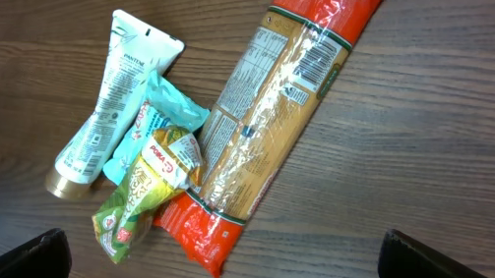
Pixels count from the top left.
Comparing the orange-ended packet and the tube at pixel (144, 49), the object at the greater distance from the gripper's fingertips is the tube.
Relative to the barcode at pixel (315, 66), the tube is on the left in the image.
the on-screen vertical direction for getting the orange-ended packet to the barcode is down
